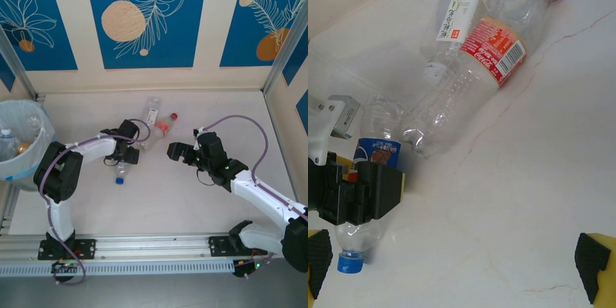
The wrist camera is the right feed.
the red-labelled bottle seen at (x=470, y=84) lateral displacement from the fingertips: 0.02 metres to the right
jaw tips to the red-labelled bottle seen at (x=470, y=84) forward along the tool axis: 0.19 metres
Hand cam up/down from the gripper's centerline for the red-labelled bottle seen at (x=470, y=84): up
